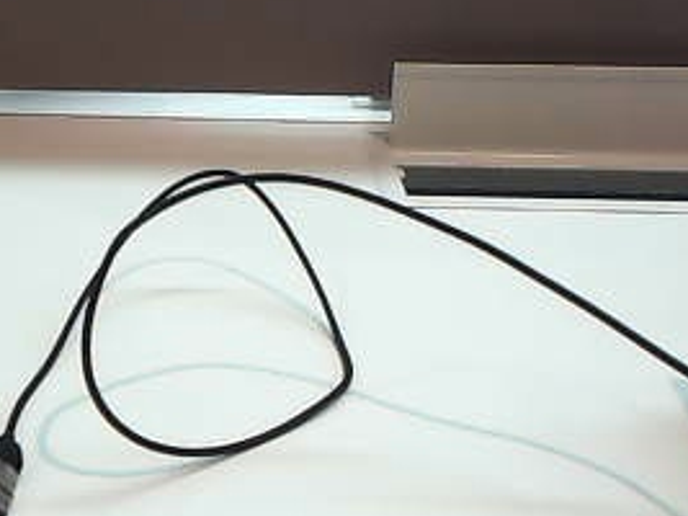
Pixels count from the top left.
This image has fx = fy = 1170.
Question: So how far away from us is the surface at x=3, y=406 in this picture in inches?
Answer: 18in.

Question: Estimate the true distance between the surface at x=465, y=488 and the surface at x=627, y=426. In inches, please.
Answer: 3in.

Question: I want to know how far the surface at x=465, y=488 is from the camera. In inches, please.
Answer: 17in.

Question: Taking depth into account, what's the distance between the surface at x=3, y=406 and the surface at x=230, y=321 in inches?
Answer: 5in.

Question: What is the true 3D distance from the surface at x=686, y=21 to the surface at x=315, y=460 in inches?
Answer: 19in.

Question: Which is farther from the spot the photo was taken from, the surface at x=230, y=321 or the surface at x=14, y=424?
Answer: The surface at x=230, y=321.

